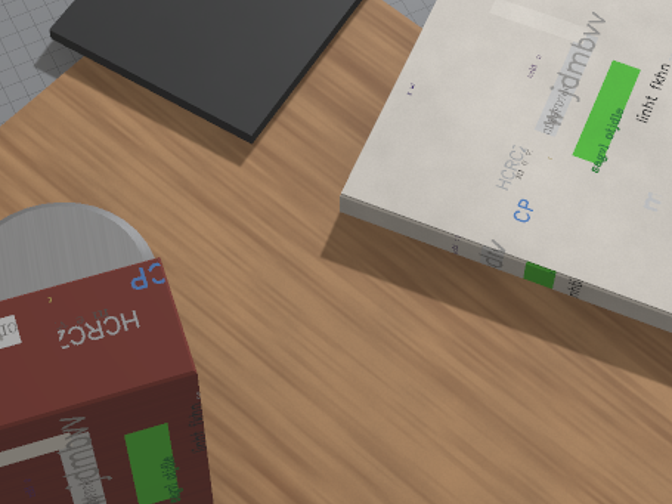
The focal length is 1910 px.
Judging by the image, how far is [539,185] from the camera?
0.759m

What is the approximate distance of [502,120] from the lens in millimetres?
774

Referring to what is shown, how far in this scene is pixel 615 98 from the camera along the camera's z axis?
2.559ft

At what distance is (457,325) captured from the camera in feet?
2.432

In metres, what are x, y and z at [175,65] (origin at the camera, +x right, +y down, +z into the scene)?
(-0.067, -0.077, 0.794)

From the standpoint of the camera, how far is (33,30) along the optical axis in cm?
81.3

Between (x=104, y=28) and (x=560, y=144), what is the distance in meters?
0.197

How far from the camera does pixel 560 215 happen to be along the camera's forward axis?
752 millimetres

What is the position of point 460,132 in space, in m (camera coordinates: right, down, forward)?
(0.050, -0.048, 0.771)

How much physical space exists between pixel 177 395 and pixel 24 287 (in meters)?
0.105

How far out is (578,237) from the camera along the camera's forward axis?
2.450 feet

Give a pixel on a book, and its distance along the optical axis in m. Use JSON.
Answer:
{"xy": [644, 121], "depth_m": 0.774}

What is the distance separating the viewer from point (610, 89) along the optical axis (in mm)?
782

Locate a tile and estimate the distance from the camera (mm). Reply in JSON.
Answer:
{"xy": [216, 6], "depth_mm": 810}
